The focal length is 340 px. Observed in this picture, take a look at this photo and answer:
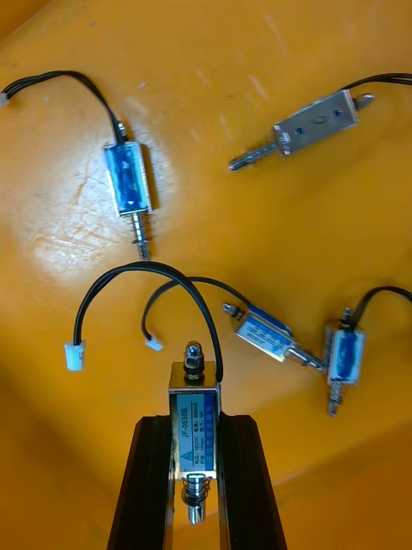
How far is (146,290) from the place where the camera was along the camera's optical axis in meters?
0.17

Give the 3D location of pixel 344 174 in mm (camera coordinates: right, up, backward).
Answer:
(66, 42, -151)

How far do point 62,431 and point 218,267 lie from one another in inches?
5.18

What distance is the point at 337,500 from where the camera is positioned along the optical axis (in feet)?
0.58

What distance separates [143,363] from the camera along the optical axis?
0.590ft

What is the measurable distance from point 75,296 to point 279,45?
147 mm

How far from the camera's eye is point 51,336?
17.7 cm

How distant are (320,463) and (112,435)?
122 millimetres

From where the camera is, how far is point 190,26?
137 millimetres

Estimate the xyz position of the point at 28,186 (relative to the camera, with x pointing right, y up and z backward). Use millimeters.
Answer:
(-79, 37, -156)

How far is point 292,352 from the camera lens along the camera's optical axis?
0.17m

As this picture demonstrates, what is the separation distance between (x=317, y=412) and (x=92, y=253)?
14.8cm

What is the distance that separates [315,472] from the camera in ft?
0.64

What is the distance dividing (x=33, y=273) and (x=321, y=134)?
0.15 m

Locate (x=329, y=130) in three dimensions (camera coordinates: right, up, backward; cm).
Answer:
(5.2, 5.4, -13.2)

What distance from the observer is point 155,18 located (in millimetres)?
137

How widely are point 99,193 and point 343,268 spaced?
122mm

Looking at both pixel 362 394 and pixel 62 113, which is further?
pixel 362 394

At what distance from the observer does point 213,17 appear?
0.446ft

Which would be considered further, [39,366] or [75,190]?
[39,366]

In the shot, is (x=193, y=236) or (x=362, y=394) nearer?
(x=193, y=236)
